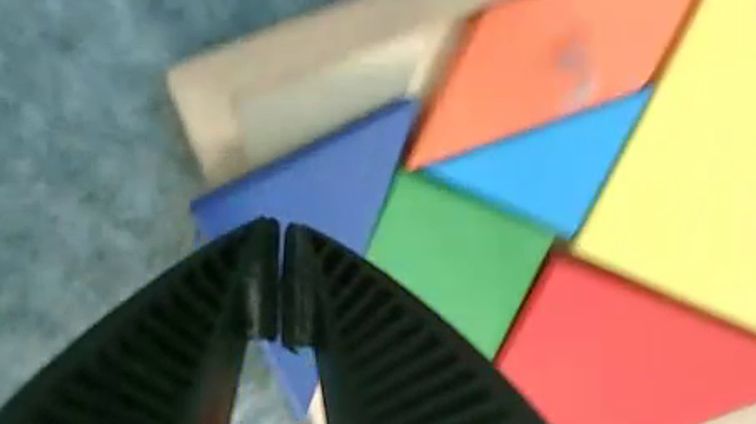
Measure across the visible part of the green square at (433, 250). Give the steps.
Physical size ≈ 3.3 cm
Edge pixels: (378, 223), (522, 296)
Size in the image = √((522 - 378)² + (296 - 223)²) = 161 px
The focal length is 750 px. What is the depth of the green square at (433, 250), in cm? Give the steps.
Distance from the camera = focal length · physical size / size in the image = 750 · 3.3 / 161 = 15.4 cm
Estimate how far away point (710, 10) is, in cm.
14.5
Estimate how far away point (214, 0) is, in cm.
14.8
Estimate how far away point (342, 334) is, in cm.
10.0
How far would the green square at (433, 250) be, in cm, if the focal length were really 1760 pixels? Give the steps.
Distance from the camera = focal length · physical size / size in the image = 1760 · 3.3 / 161 = 36.1 cm
